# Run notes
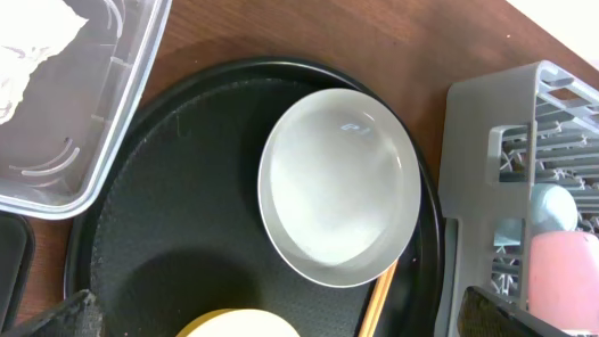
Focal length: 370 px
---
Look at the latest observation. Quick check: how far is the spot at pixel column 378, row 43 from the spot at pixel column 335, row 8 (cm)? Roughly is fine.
6 centimetres.

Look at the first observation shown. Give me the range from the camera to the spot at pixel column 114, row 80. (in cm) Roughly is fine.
27 centimetres.

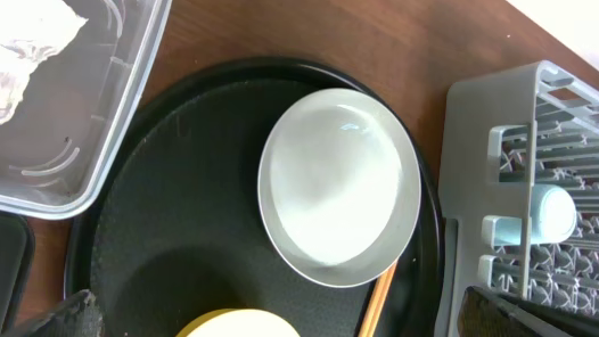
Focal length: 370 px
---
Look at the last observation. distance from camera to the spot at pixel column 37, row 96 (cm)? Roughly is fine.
25 centimetres.

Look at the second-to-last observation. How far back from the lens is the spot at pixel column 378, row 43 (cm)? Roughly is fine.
42 centimetres.

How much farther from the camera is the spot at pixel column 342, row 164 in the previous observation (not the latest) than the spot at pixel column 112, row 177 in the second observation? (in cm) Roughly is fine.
11 centimetres.

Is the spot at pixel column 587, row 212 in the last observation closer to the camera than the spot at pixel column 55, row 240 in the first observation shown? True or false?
False.

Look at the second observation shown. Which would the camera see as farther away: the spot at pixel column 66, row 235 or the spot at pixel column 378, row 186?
The spot at pixel column 378, row 186.

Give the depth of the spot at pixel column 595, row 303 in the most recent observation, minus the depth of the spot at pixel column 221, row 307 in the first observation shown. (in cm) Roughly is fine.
22 centimetres.

